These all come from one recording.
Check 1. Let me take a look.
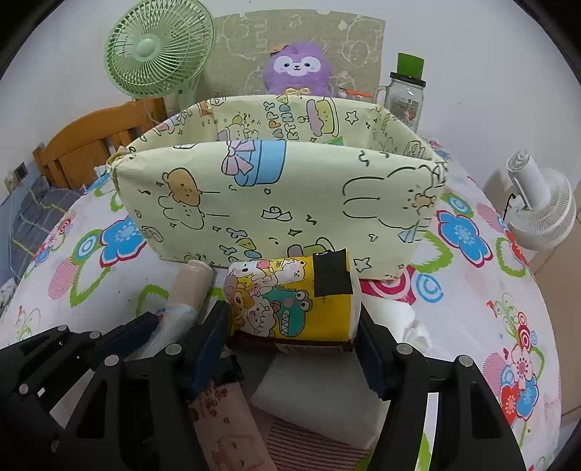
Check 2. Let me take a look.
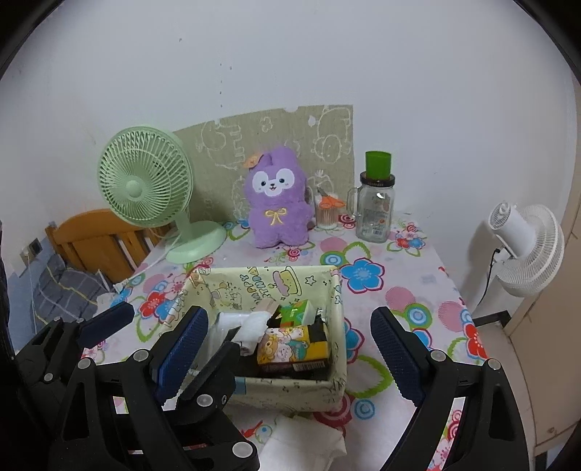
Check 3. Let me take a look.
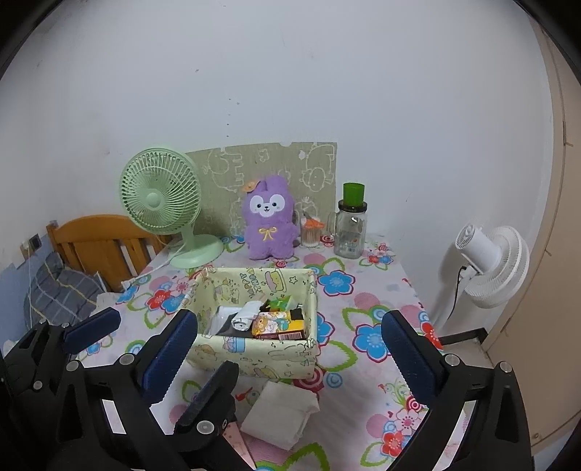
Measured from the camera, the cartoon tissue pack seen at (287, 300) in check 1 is one hundred one millimetres away.
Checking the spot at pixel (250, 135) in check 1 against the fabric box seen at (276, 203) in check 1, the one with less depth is the fabric box seen at (276, 203) in check 1.
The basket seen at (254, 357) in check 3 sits two hundred fifty-six millimetres from the camera.
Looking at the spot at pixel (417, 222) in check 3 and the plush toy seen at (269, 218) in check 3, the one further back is the spot at pixel (417, 222) in check 3.
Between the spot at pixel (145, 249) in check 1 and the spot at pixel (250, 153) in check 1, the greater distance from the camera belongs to the spot at pixel (145, 249) in check 1.
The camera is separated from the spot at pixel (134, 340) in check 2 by three hundred seven millimetres.
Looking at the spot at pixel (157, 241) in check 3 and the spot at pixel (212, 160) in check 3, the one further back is the spot at pixel (157, 241) in check 3.
